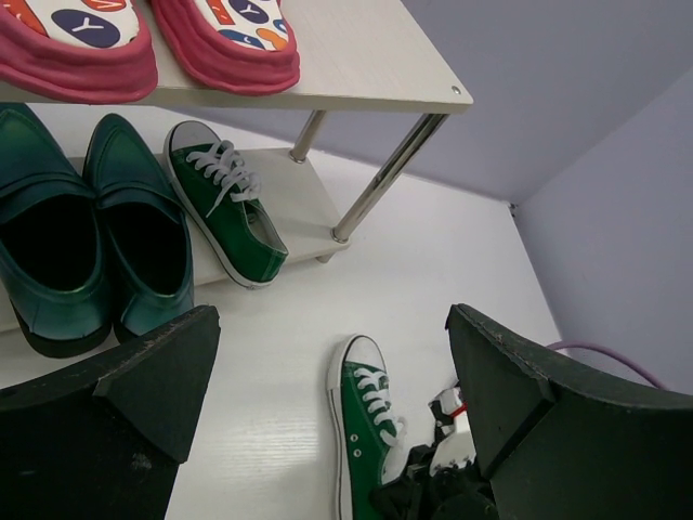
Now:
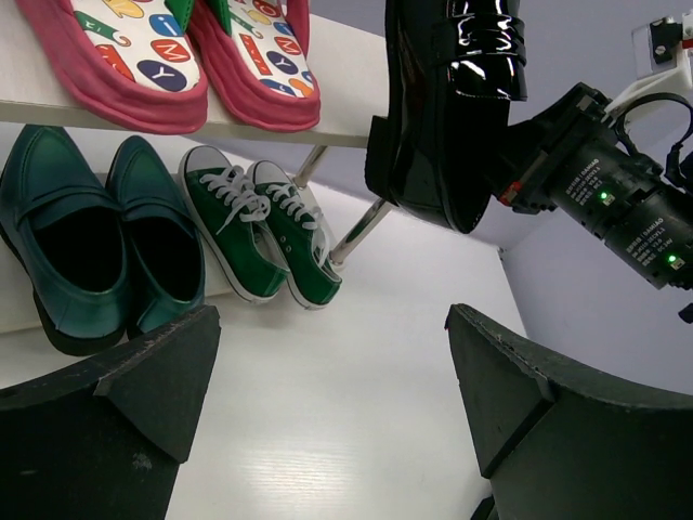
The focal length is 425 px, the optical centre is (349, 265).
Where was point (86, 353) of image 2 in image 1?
[68, 355]
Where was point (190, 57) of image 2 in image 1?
[125, 5]
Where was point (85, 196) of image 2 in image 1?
[52, 184]
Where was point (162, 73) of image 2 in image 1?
[87, 25]
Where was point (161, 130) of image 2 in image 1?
[95, 98]
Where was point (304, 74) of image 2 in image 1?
[277, 22]
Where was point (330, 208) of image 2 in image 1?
[333, 181]
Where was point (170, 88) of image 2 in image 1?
[97, 43]
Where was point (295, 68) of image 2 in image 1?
[264, 16]
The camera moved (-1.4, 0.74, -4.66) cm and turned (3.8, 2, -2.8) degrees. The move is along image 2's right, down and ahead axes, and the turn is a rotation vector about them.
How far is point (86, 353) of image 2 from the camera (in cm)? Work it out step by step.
Same point in image 1: (68, 355)
Lens distortion: small
Without the rotation = (68, 355) rotated by (-3.8, -2, 2.8) degrees = (37, 373)
Shift in x = 37 - 86 = -49 px
Pixels from centre = 37 - 349 = -312 px
Depth = (focal length * move right - pixels from centre * move ahead) / shift = (425 * (-1.4) - (-312) * (-4.66)) / (-49) = (-595 - 1453.92) / (-49) = -2048.92 / (-49) = 41.8 cm
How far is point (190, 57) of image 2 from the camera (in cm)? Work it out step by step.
Same point in image 1: (125, 5)
Lens distortion: small
Without the rotation = (125, 5) rotated by (-3.8, -2, 2.8) degrees = (127, 27)
Shift in x = 127 - 190 = -63 px
Pixels from centre = 127 - 349 = -222 px
Depth = (focal length * move right - pixels from centre * move ahead) / shift = (425 * (-1.4) - (-222) * (-4.66)) / (-63) = (-595 - 1034.52) / (-63) = -1629.52 / (-63) = 25.9 cm
